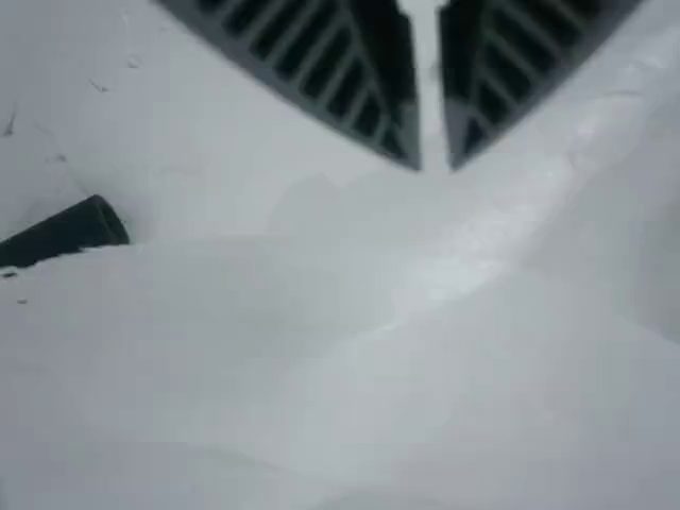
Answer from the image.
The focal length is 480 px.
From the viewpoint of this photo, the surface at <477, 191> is 25.7 centimeters away.
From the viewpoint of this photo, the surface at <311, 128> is 28.0 centimeters away.
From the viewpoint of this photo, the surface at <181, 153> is 29.9 centimeters away.
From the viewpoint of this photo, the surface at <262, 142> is 28.6 centimeters away.
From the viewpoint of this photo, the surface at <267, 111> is 28.5 centimeters away.
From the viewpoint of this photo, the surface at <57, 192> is 31.8 centimeters away.
